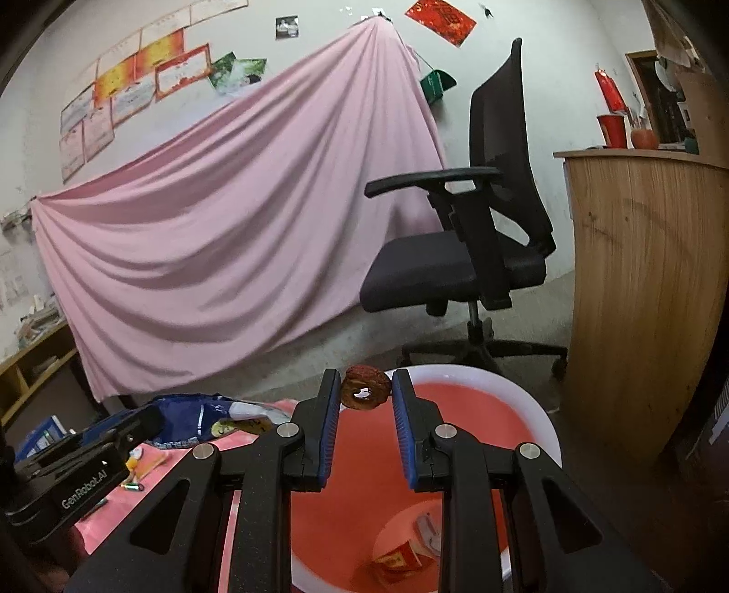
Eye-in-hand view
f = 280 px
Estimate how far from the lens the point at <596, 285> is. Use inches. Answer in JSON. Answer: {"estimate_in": 17.7}
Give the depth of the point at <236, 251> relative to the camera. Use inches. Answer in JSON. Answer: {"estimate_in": 36.8}
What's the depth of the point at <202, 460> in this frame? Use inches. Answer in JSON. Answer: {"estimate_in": 2.4}
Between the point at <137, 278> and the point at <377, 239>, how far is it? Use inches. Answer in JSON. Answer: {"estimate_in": 38.2}
